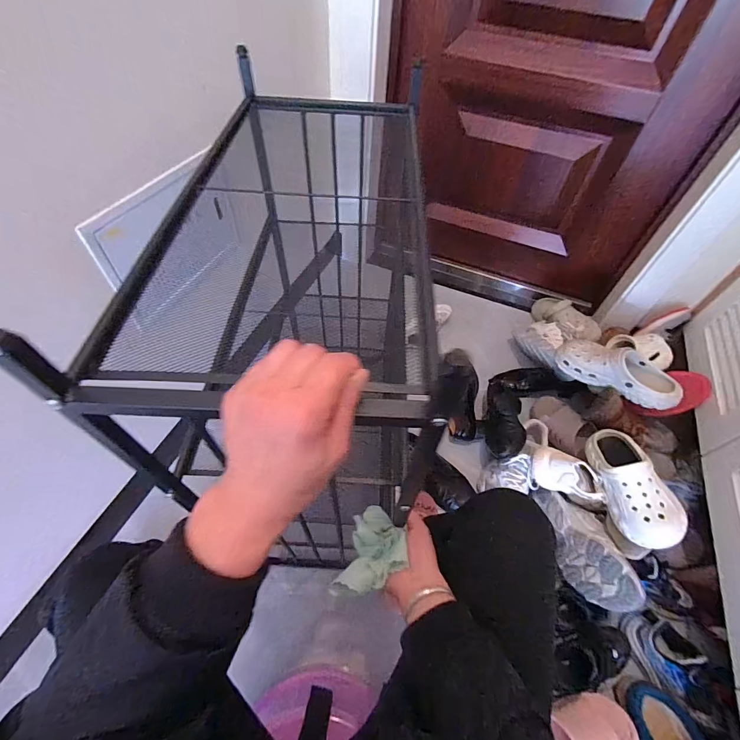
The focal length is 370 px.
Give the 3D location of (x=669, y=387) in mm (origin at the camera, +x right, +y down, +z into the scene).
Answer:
(691, 42, 850)

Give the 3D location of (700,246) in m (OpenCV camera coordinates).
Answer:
(0.837, -0.313, 0.934)

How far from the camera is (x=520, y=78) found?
954 millimetres

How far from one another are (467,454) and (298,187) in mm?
737

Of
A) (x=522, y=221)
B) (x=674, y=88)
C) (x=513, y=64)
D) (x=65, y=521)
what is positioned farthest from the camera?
(x=522, y=221)

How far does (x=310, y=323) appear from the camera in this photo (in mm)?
996

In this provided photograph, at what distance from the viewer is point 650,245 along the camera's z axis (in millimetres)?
1032

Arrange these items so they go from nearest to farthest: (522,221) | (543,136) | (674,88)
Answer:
(674,88) < (543,136) < (522,221)

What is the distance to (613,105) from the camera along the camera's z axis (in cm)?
91.1

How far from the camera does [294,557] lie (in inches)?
25.76

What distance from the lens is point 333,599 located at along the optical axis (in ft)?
2.475

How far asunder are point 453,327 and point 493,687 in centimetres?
105.6

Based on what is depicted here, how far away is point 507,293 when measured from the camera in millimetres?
1418

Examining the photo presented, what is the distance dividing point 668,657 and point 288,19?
1.532 meters

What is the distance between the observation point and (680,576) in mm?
803

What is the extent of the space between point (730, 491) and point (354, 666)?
2.685 feet

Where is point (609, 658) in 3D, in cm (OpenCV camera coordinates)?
(44.6, 53.8, 68.7)

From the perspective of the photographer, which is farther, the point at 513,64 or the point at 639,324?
the point at 639,324

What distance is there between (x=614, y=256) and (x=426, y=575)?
3.709 ft

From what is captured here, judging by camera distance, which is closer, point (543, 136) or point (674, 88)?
point (674, 88)

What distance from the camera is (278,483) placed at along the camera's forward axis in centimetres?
21.2

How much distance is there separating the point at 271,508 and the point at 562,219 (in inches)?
50.43

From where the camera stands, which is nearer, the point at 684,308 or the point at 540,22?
the point at 540,22
